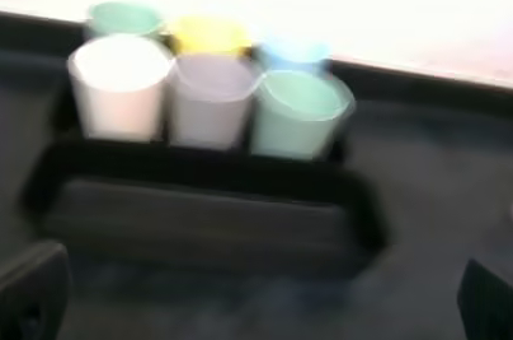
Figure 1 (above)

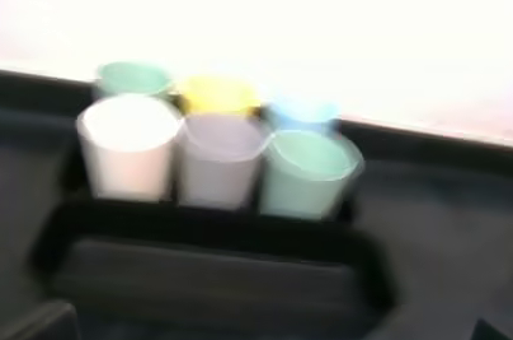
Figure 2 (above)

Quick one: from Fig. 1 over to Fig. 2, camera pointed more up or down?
up
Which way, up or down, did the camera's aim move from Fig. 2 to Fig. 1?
down
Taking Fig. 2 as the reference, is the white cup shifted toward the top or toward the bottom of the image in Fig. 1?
toward the top
